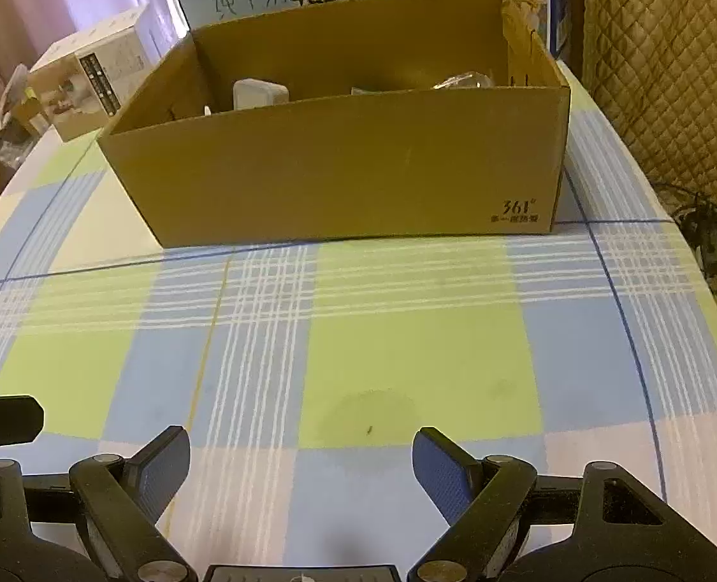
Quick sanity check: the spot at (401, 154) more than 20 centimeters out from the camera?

yes

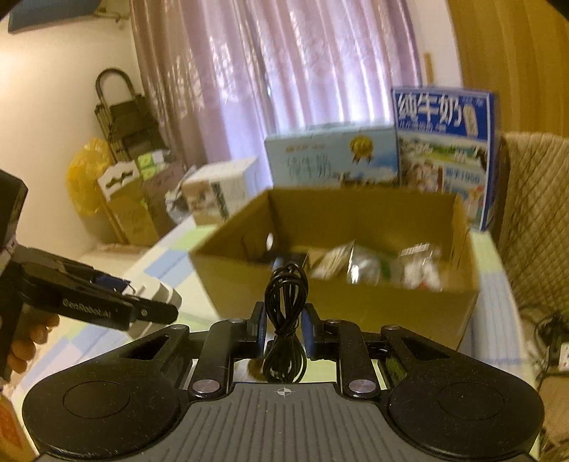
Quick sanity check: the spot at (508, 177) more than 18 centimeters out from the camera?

yes

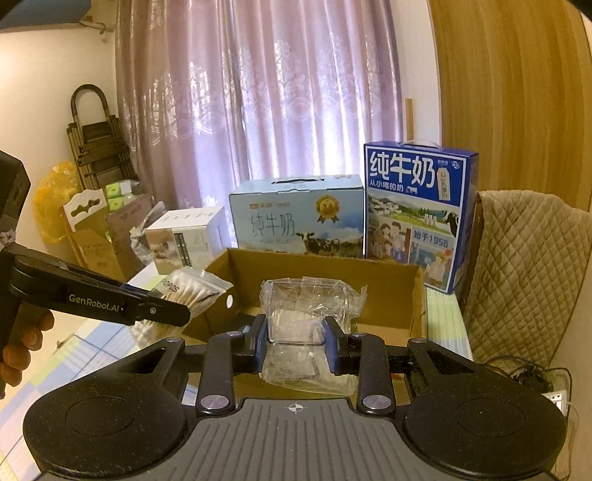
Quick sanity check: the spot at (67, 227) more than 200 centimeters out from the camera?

no

